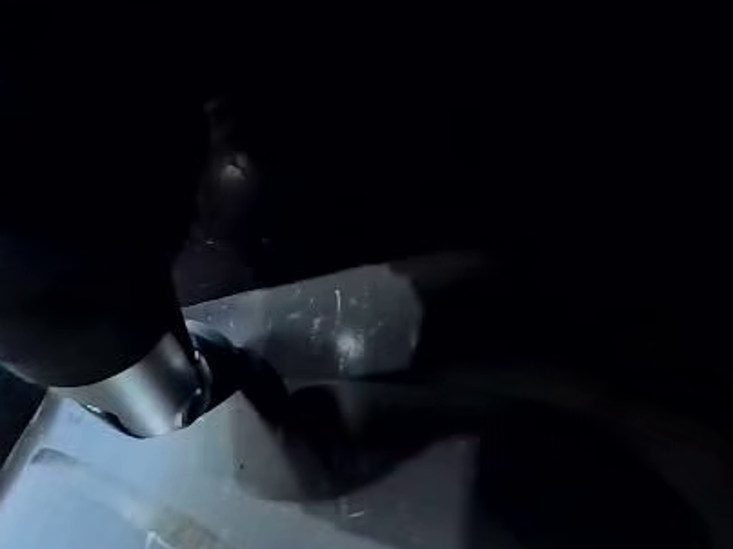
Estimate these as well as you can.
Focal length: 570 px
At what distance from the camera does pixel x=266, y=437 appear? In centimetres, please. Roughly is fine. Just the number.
10
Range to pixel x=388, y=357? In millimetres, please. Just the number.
94
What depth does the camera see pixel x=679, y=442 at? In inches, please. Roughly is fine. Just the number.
3
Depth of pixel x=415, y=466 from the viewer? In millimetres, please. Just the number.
82
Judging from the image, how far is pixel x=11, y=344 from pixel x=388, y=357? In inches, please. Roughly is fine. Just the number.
2
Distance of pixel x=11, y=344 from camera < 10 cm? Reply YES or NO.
YES
